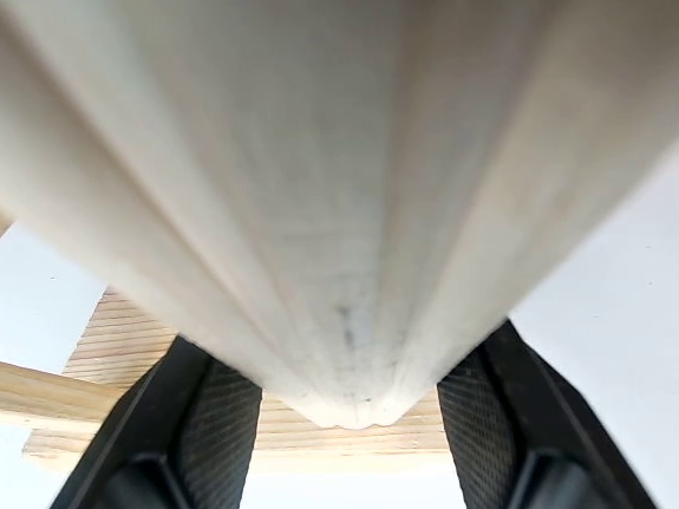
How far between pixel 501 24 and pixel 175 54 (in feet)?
0.13

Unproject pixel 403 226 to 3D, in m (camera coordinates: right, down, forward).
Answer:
(0.009, -0.004, 0.050)

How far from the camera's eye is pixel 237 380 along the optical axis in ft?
0.23

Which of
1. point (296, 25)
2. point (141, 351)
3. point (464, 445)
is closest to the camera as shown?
point (296, 25)

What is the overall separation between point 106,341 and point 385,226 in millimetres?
192

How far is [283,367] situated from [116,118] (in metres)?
0.05

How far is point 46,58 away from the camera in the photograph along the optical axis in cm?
4.8

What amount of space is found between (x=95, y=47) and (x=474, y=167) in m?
0.05

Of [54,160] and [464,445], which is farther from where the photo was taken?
[464,445]

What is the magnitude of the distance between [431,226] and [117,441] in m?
0.06

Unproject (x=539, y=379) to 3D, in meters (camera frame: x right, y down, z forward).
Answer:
(0.032, 0.020, 0.057)

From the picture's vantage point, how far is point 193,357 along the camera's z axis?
0.06 m

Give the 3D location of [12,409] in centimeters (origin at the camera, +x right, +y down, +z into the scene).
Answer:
(-11.9, 5.6, 12.6)

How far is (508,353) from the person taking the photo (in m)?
0.06

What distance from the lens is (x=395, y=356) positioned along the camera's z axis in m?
0.07

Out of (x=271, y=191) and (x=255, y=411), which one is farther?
(x=255, y=411)

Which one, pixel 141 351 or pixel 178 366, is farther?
pixel 141 351

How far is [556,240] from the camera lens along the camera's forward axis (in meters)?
0.06

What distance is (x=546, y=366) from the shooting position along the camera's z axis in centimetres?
6.0

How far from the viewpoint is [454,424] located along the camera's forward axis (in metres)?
0.08

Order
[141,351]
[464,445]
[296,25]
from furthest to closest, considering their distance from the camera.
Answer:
[141,351]
[464,445]
[296,25]

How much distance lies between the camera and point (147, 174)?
0.162 ft

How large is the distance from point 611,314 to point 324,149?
0.711 feet
